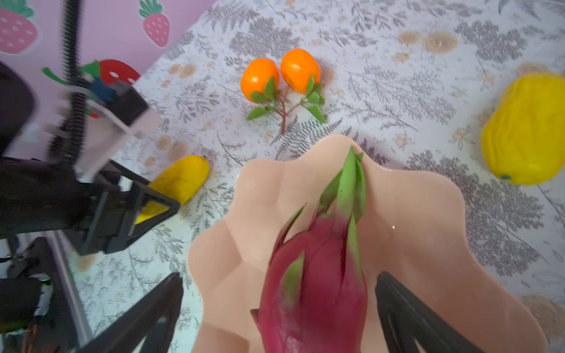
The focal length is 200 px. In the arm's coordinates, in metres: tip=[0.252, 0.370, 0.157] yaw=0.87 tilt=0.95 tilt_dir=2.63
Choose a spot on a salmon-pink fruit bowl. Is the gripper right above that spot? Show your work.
Salmon-pink fruit bowl: pixel (410, 227)
Where the gripper would land: (295, 281)
Offset right in the image ~ 0.099 m
Offset up in the image ~ 0.039 m
Image right, in the arm's axes = (cos(yaw), sin(yaw)) = (cos(0.87), sin(0.87)) = (0.645, 0.764)
Image up, in the arm's axes = (-sin(yaw), cos(yaw)) = (-0.764, 0.645)
Move = offset right * image right + offset up * image up = 0.099 * (0.645, 0.764) + 0.039 * (-0.764, 0.645) = (0.034, 0.101) m
Target = tip + move = (0.252, 0.370) + (0.034, 0.101) = (0.286, 0.471) m
Length of the move = sqrt(0.034**2 + 0.101**2) = 0.107 m
Lined up (within 0.02 m)? 0.107 >= 0.02, so no
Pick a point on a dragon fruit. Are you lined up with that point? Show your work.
Dragon fruit: pixel (309, 316)
Where the gripper would land: (295, 281)
Offset right in the image ~ 0.008 m
Offset up in the image ~ -0.020 m
Image right, in the arm's axes = (cos(yaw), sin(yaw)) = (cos(0.87), sin(0.87)) = (0.645, 0.764)
Image up, in the arm's axes = (-sin(yaw), cos(yaw)) = (-0.764, 0.645)
Move = offset right * image right + offset up * image up = 0.008 * (0.645, 0.764) + (-0.020) * (-0.764, 0.645) = (0.020, -0.007) m
Target = tip + move = (0.252, 0.370) + (0.020, -0.007) = (0.272, 0.363) m
Length of the move = sqrt(0.020**2 + (-0.007)**2) = 0.021 m
Lined up (within 0.02 m)? 0.021 >= 0.02, so no
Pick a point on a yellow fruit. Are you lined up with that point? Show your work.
Yellow fruit: pixel (181, 179)
Where the gripper would land: (295, 281)
Offset right in the image ~ -0.161 m
Offset up in the image ~ 0.114 m
Image right, in the arm's axes = (cos(yaw), sin(yaw)) = (cos(0.87), sin(0.87)) = (0.645, 0.764)
Image up, in the arm's axes = (-sin(yaw), cos(yaw)) = (-0.764, 0.645)
Move = offset right * image right + offset up * image up = -0.161 * (0.645, 0.764) + 0.114 * (-0.764, 0.645) = (-0.191, -0.049) m
Target = tip + move = (0.252, 0.370) + (-0.191, -0.049) = (0.061, 0.321) m
Length of the move = sqrt((-0.191)**2 + (-0.049)**2) = 0.197 m
Lined up (within 0.02 m)? 0.197 >= 0.02, so no
